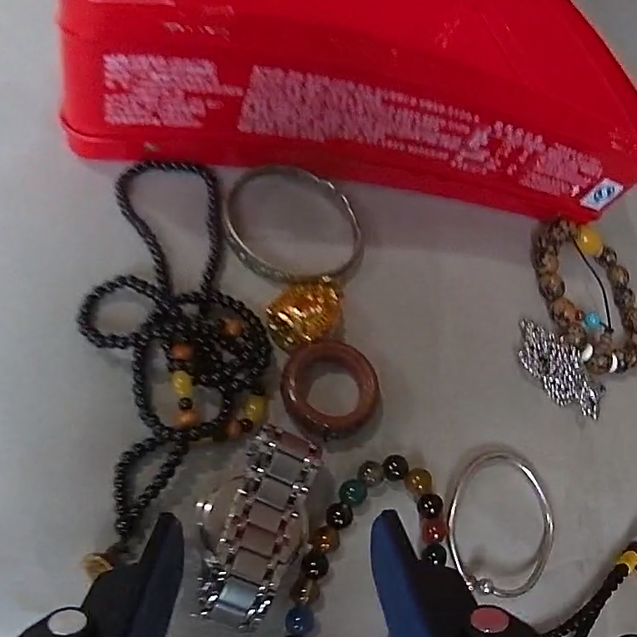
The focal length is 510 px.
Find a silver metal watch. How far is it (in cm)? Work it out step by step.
Position in the image: (261, 537)
Edge pixels: (227, 513), (297, 549)
Size in pixels = √((297 - 227)² + (549 - 513)²) = 79 px
Physical size ≈ 2.0 cm
Depth = focal length · physical size / size in pixels = 510 · 2.0 / 79 = 12.9 cm
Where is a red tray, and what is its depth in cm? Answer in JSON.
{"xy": [252, 10], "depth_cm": 10.9}
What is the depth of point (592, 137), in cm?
15.2
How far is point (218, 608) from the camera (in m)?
0.114
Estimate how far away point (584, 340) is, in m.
0.184
